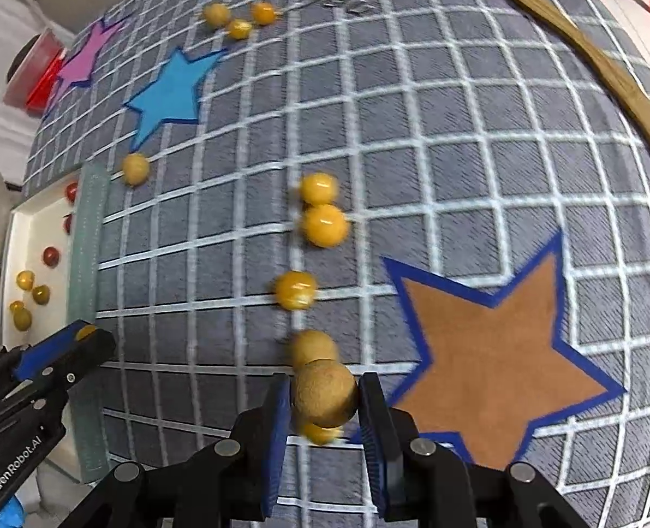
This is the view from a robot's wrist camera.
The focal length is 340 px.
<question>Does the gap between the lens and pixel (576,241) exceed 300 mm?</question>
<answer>no</answer>
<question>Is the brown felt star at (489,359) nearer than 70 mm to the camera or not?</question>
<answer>no</answer>
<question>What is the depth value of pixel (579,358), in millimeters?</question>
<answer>approximately 139 mm</answer>
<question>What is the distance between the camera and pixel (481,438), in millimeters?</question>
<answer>approximately 147 mm</answer>
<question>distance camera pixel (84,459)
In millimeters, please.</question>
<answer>approximately 193 mm</answer>
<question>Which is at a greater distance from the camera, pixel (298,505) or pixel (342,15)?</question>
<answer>pixel (342,15)</answer>
